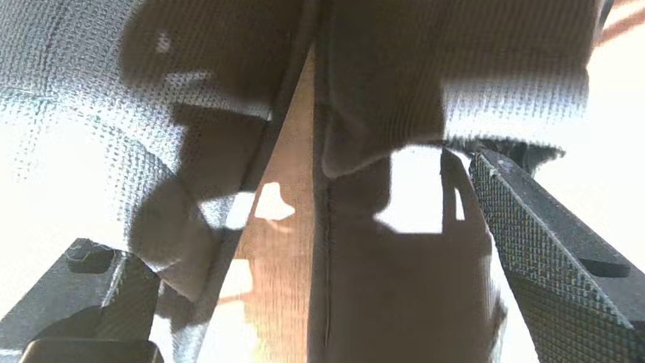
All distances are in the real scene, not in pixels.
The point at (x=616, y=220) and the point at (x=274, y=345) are 6.4 inches apart.
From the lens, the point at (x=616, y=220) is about 7.2 inches away.
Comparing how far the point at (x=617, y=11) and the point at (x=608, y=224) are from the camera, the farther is the point at (x=608, y=224).
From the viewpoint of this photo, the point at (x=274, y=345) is 6.9 inches away.
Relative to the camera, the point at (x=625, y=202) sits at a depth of 7.1 inches.
